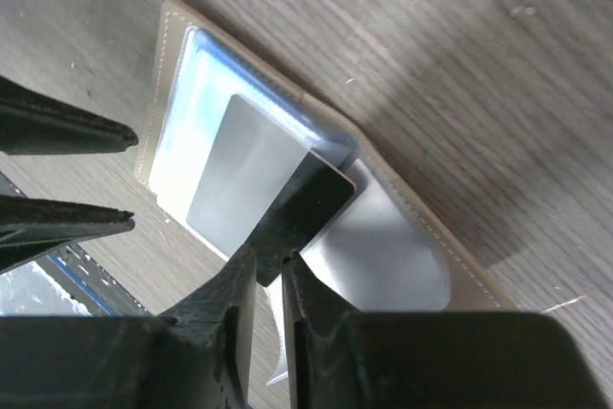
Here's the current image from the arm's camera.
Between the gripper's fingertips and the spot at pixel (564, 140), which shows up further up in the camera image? The spot at pixel (564, 140)
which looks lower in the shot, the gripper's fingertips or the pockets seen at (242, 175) The gripper's fingertips
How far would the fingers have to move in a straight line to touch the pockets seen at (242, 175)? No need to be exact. 0.03 meters
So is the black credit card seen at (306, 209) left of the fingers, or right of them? Right
